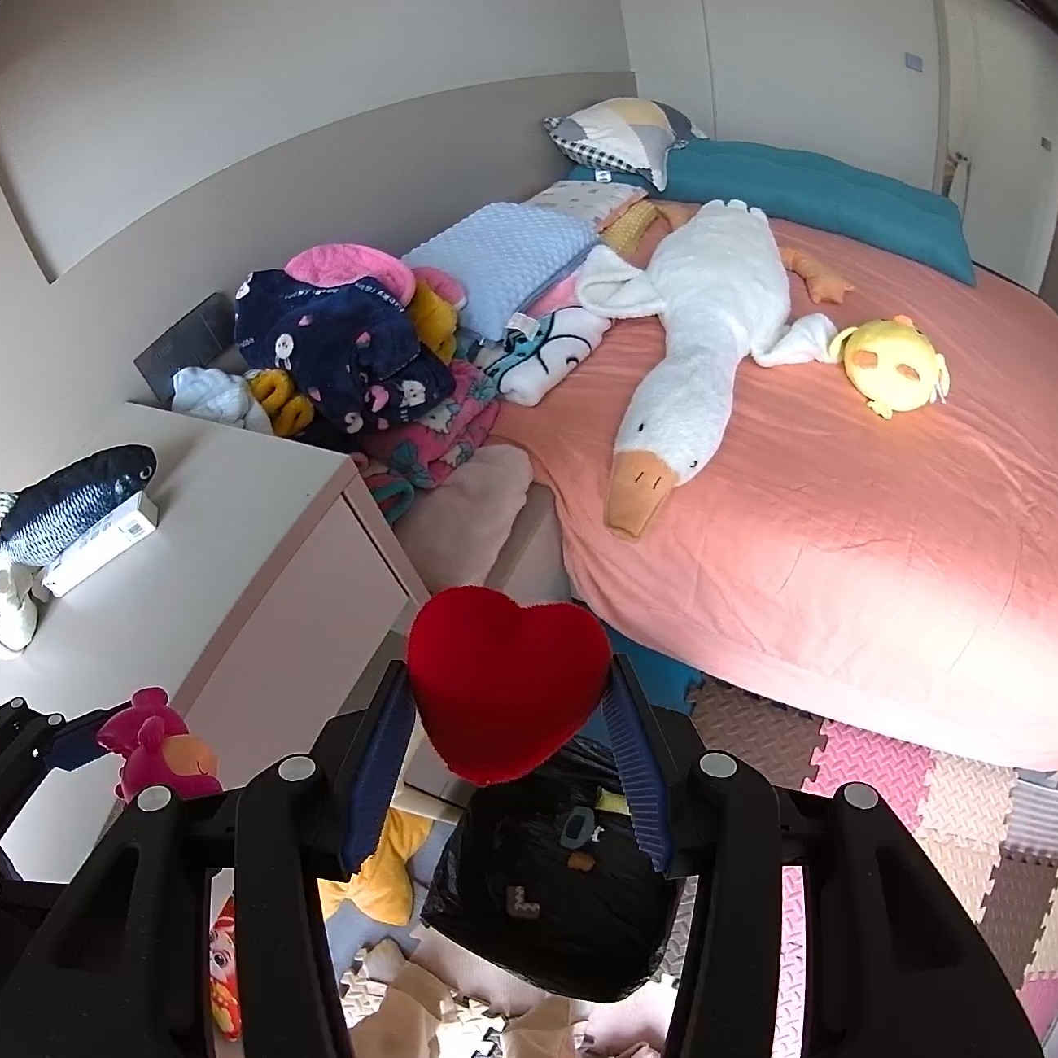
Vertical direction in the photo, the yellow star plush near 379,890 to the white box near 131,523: up.
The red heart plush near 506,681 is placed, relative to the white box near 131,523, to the right in this shot.
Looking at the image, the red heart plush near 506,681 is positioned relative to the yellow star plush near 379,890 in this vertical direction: up.
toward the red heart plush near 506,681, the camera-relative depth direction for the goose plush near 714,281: closer
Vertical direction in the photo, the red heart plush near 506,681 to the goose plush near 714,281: up.
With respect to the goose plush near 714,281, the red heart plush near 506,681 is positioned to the left in the frame.
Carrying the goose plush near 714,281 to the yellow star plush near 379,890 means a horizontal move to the left in the frame.
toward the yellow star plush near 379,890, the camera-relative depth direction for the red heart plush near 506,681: farther
